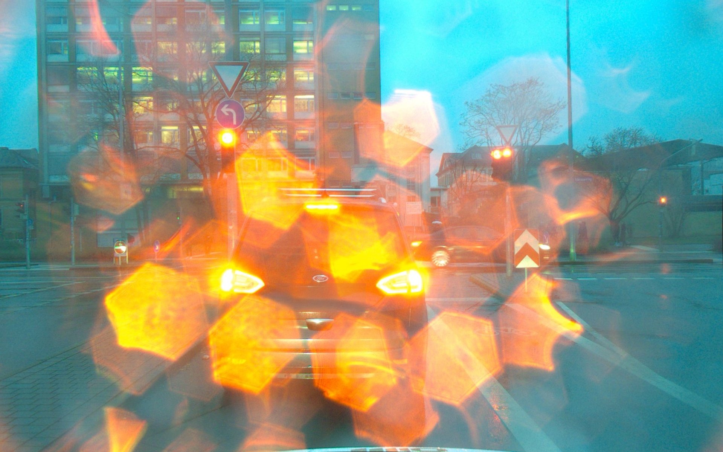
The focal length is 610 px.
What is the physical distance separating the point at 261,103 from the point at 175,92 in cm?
171

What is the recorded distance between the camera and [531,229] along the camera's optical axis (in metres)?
12.4

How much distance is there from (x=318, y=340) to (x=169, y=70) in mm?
9189

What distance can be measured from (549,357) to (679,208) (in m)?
49.7

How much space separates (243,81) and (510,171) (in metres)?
5.76

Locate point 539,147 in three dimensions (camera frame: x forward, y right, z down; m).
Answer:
(15.38, 4.36, -1.80)

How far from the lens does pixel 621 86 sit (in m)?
11.8

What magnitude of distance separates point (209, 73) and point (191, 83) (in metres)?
0.40

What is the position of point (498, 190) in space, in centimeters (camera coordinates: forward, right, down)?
(1254, 269, -62)

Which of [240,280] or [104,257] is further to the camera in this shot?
[104,257]

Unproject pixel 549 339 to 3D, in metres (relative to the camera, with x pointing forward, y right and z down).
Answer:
(12.18, 3.65, 2.25)

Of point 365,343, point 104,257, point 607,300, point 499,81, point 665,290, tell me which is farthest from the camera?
point 104,257

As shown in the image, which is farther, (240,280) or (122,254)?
(122,254)

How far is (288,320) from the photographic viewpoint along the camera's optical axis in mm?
4675

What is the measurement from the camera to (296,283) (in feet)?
15.4

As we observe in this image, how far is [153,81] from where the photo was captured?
12.1 meters

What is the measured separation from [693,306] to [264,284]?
947cm

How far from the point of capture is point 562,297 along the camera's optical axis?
40.3 ft

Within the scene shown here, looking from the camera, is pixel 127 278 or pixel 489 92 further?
pixel 127 278

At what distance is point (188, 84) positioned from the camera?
1230cm

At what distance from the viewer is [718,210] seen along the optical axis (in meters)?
55.2

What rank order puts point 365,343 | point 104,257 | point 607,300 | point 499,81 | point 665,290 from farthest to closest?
1. point 104,257
2. point 499,81
3. point 665,290
4. point 607,300
5. point 365,343

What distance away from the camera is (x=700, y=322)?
9.37m
